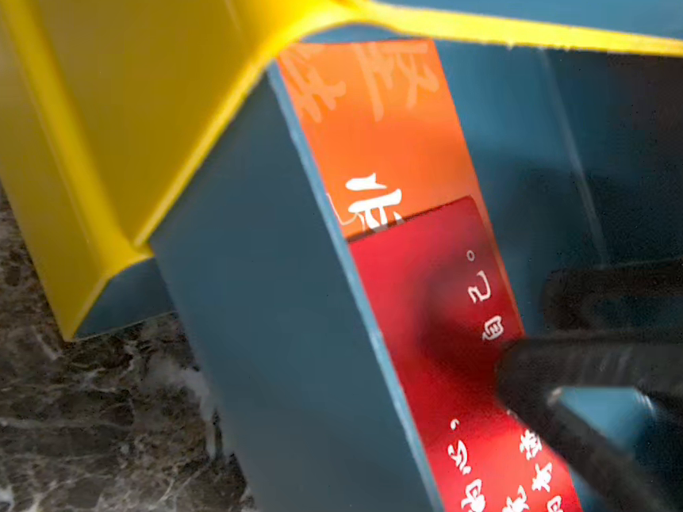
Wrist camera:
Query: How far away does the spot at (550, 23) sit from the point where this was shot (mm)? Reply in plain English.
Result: The spot at (550, 23) has a depth from the camera of 87 mm.
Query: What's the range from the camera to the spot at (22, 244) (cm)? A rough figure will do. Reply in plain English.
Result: The depth of the spot at (22, 244) is 18 cm.
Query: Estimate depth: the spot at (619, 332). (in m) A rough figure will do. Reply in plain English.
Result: The spot at (619, 332) sits 0.10 m from the camera.
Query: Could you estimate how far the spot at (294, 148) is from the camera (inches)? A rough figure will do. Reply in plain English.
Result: The range from the camera to the spot at (294, 148) is 3 in.
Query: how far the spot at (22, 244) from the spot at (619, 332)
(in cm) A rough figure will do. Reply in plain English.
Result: The distance from the spot at (22, 244) to the spot at (619, 332) is 17 cm.
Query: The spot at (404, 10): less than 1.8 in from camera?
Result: No.
